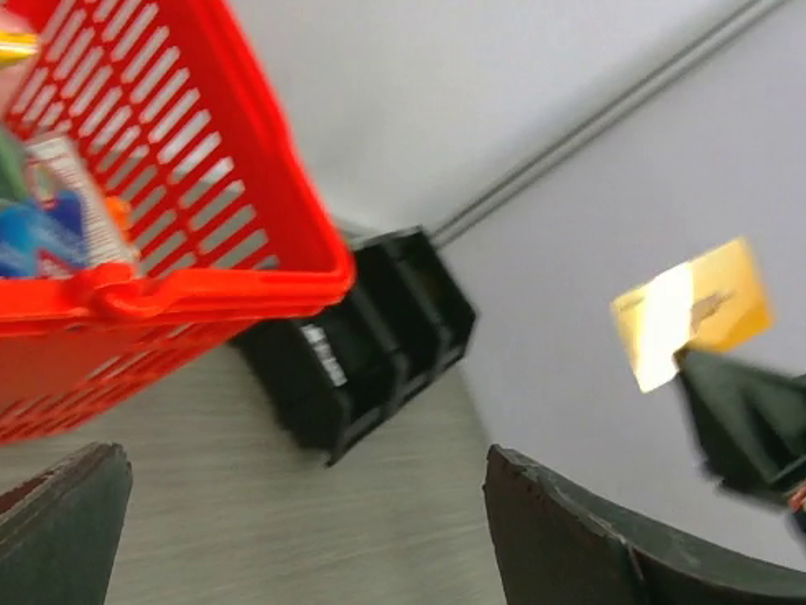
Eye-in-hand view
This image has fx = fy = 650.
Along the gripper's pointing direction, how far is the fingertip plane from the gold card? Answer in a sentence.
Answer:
The axial distance from the jaws to the gold card is 165 millimetres.
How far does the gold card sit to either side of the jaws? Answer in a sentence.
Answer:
The lateral offset of the gold card from the gripper fingertips is 210 millimetres to the right.
